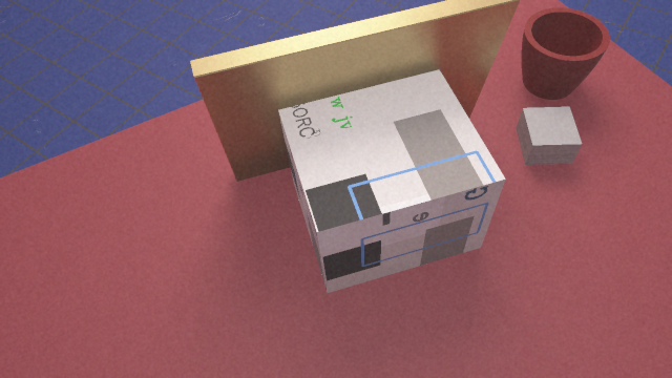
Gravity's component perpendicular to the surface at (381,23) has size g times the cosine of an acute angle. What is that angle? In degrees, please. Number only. 11
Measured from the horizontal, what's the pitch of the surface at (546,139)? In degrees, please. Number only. 1
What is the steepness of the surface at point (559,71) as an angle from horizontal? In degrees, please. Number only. 82
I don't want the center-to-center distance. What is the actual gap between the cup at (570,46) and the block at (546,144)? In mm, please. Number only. 19
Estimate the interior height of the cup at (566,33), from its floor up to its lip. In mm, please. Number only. 35
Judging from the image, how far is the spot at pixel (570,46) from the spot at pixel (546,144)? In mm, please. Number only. 91
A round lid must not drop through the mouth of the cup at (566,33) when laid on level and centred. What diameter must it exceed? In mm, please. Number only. 43
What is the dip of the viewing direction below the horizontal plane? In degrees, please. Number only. 55
